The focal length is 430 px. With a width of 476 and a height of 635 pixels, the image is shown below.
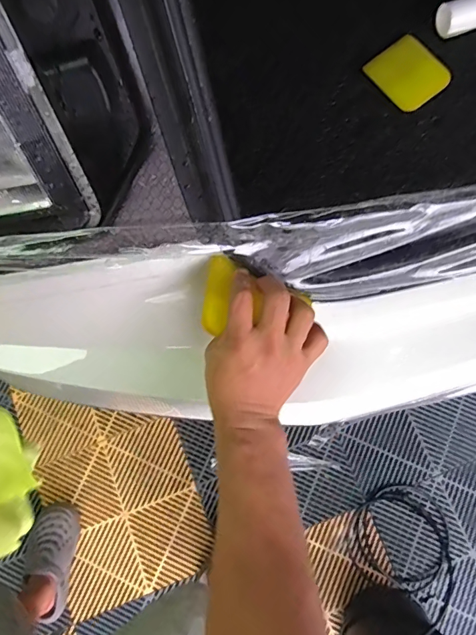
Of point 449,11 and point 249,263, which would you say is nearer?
point 249,263

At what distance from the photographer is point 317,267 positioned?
410mm

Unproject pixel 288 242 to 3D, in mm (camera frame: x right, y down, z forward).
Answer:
(45, -68, 384)

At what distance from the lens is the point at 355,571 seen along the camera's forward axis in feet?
3.39

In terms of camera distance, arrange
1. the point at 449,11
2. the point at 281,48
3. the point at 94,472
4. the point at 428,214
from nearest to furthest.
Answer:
the point at 428,214, the point at 449,11, the point at 281,48, the point at 94,472

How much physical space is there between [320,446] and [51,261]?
909mm

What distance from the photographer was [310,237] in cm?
38.7

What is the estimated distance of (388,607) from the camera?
35.66 inches

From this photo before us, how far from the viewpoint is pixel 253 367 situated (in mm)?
351

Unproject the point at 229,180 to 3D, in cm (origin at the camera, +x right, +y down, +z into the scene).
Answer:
(-0.7, -10.9, 34.0)

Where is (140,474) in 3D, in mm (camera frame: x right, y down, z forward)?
(-251, 407, 1105)

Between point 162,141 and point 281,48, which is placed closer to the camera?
point 162,141

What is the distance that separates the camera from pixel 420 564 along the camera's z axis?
102.8 centimetres

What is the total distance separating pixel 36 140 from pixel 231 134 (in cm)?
22.7

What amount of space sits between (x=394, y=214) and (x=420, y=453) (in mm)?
875

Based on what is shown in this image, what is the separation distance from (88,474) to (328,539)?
24.65 inches

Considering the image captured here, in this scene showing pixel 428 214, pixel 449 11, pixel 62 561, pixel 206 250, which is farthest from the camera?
pixel 62 561

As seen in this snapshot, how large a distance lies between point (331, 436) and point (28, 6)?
1055 millimetres

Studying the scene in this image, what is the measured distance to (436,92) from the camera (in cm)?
45.8

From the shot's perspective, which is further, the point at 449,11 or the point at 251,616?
the point at 449,11

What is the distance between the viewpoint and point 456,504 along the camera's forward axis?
1.06 m

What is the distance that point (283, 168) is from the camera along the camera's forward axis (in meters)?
0.46

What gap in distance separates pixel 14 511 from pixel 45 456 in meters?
0.76
